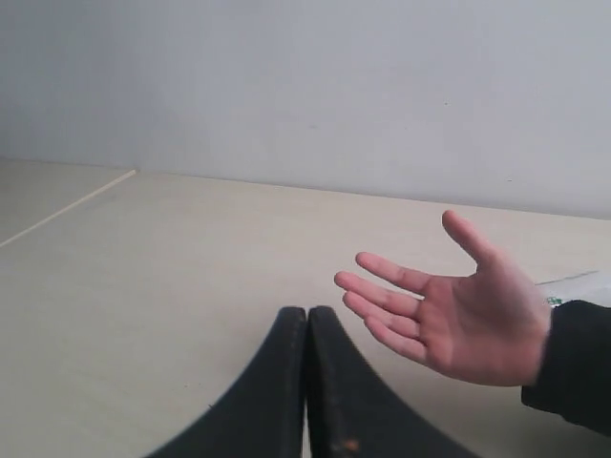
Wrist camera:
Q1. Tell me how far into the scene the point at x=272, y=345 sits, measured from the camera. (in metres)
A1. About 0.094 metres.

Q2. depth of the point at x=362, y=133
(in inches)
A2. I'd say 31.8 inches.

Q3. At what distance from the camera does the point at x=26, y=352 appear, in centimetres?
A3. The point at x=26, y=352 sits about 61.1 centimetres away.

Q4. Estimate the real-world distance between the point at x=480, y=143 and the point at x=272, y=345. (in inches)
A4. They're about 27.4 inches apart.

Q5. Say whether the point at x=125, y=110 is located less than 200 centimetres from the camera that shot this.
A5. Yes

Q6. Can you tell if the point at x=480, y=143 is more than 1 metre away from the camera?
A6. No

